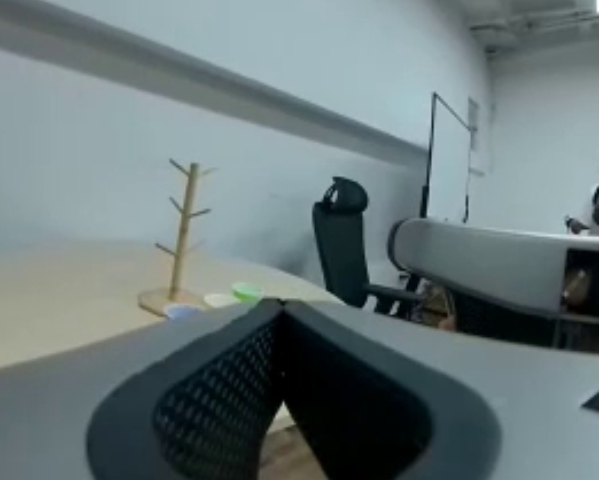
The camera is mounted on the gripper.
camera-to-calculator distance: not in the image
mug tree visible: yes
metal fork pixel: not in view
